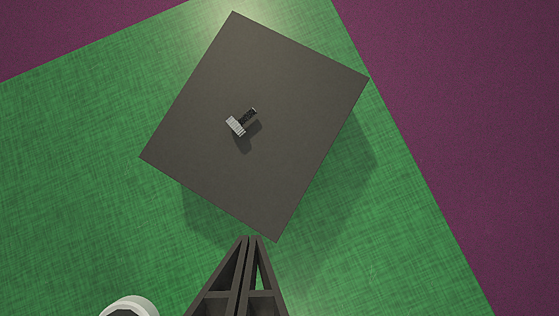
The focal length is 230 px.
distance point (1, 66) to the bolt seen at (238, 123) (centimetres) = 183.7
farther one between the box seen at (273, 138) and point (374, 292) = point (374, 292)
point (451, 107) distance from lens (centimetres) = 104.9
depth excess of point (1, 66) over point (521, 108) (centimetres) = 22.1
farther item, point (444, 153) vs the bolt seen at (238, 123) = point (444, 153)
